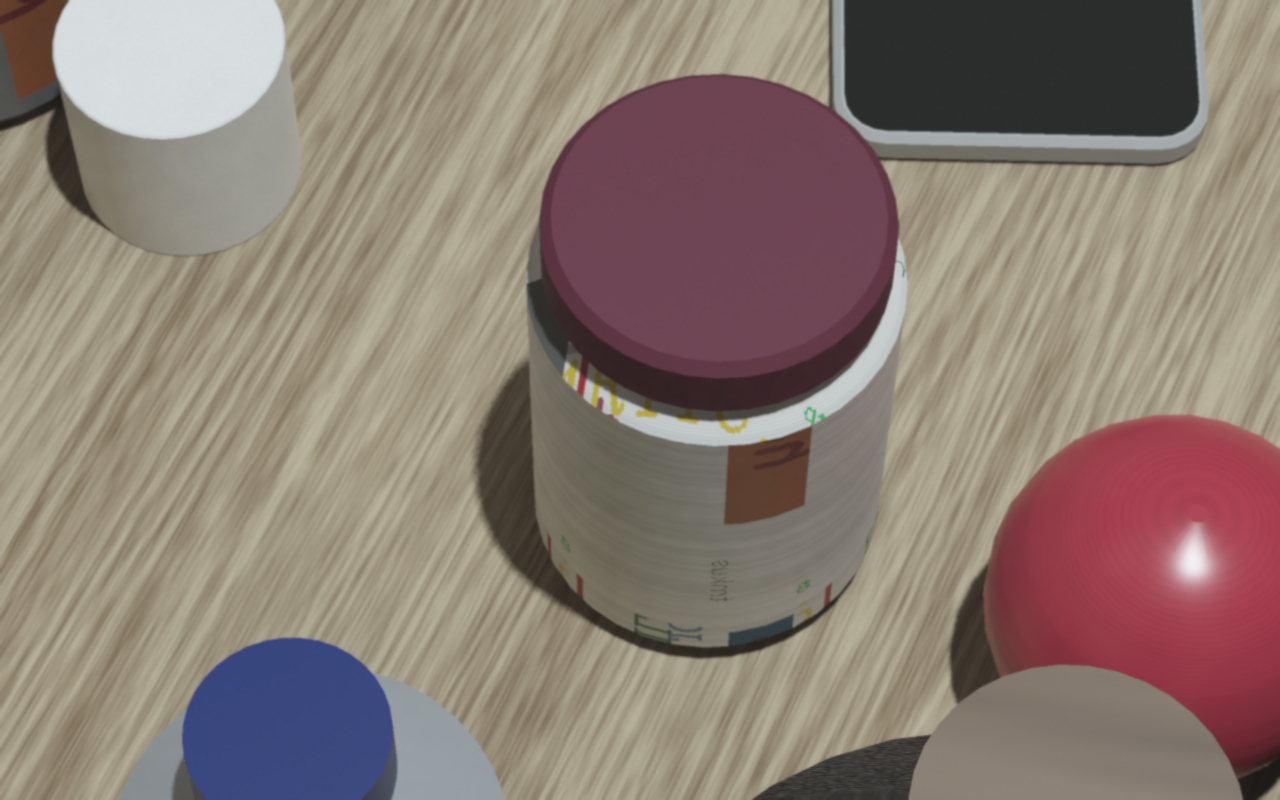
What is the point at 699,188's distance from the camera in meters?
0.598

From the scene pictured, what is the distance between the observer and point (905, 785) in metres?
0.363

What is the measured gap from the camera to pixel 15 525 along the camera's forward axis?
0.682 meters

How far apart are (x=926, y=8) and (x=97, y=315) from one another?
0.589ft

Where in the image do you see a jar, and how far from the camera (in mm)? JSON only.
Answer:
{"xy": [713, 357], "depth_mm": 582}

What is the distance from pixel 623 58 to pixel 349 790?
0.266 metres

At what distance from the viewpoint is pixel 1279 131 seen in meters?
0.728

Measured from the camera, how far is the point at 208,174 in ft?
2.259

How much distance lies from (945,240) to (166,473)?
16.1cm

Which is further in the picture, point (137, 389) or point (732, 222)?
point (137, 389)

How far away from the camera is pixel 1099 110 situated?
721 millimetres

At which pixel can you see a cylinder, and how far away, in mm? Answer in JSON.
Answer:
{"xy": [180, 117], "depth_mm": 677}

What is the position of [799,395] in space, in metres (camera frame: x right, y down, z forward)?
(0.027, -0.001, 0.597)

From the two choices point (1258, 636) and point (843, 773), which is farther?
point (1258, 636)

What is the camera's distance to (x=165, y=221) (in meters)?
0.701

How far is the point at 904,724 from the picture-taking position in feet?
2.174

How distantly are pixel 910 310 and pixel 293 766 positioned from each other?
23.5cm

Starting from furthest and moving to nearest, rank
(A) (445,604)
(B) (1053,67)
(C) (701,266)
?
1. (B) (1053,67)
2. (A) (445,604)
3. (C) (701,266)

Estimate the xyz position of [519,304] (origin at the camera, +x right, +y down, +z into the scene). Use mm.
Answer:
(-24, -19, 707)
